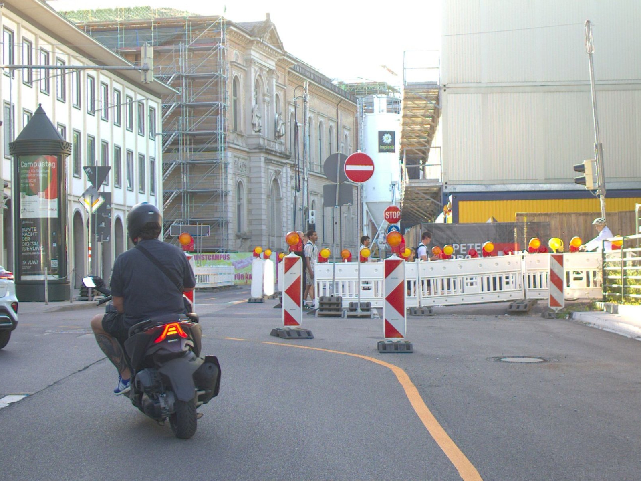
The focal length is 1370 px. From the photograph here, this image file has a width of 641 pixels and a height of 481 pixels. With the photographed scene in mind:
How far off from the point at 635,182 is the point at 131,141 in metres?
38.0

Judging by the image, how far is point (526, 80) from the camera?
39680 millimetres

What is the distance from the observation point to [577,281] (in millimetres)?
27697

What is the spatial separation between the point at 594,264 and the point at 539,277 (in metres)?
1.13

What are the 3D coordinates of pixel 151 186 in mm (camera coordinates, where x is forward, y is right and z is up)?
(76031, -9350, 2958)

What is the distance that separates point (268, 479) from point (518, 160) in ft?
105

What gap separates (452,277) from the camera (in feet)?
91.8

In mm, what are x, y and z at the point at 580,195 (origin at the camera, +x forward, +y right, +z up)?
(36752, 6971, 1207)

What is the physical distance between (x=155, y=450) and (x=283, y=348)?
874 cm

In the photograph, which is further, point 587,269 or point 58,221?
point 58,221

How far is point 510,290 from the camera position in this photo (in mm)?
28016

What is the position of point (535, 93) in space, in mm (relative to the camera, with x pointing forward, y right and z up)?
(39643, 6212, 4211)

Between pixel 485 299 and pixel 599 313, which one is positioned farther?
pixel 485 299

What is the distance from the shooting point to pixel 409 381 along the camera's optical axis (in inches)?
547

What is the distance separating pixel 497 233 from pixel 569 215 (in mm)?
1733

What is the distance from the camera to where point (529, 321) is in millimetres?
24985

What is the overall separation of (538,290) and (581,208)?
9.42 meters

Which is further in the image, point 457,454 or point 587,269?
point 587,269

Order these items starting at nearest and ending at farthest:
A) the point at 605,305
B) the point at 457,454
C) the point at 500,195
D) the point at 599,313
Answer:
1. the point at 457,454
2. the point at 599,313
3. the point at 605,305
4. the point at 500,195

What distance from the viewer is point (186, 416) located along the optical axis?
9526mm

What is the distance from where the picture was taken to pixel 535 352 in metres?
17.7

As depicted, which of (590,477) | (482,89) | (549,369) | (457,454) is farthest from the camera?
(482,89)

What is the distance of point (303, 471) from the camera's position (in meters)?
8.65
